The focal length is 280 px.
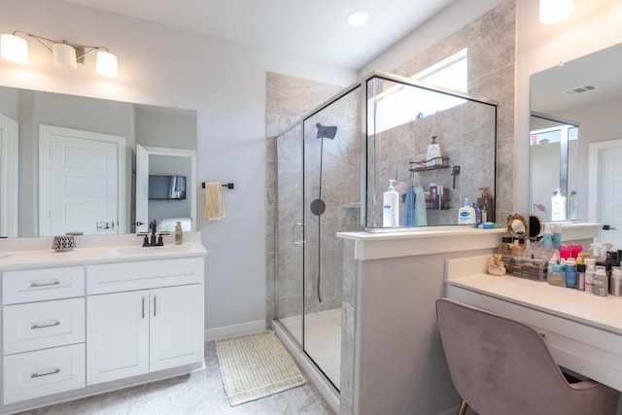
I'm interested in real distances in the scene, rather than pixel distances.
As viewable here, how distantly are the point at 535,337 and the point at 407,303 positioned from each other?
56 cm

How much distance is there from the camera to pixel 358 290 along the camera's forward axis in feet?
4.20

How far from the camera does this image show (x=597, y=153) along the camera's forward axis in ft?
4.54

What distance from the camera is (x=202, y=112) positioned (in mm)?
2393

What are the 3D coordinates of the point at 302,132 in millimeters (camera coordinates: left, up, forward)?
(70, 631, 2361)

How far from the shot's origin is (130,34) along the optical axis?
215cm

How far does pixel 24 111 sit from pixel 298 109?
202 cm

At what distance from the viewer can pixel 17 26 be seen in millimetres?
1870

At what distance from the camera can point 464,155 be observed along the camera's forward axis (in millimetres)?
1909

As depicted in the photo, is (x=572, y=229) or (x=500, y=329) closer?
(x=500, y=329)

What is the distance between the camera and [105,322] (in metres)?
1.67

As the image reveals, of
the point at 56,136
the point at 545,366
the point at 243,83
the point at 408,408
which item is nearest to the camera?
the point at 545,366

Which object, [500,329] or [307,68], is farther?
[307,68]

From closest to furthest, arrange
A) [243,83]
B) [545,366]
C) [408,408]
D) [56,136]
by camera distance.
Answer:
1. [545,366]
2. [408,408]
3. [56,136]
4. [243,83]

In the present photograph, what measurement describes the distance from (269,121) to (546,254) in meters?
2.25

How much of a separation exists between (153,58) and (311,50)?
4.37 ft

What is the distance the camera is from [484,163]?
1.80 metres

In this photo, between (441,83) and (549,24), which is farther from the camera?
(441,83)

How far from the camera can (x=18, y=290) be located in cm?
151

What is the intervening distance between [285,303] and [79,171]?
6.33 ft

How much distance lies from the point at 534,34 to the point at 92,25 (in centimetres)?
292

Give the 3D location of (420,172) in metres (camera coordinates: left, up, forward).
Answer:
(-0.84, 0.27, 2.16)

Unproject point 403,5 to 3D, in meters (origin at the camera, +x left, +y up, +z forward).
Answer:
(-0.66, 1.44, 2.00)
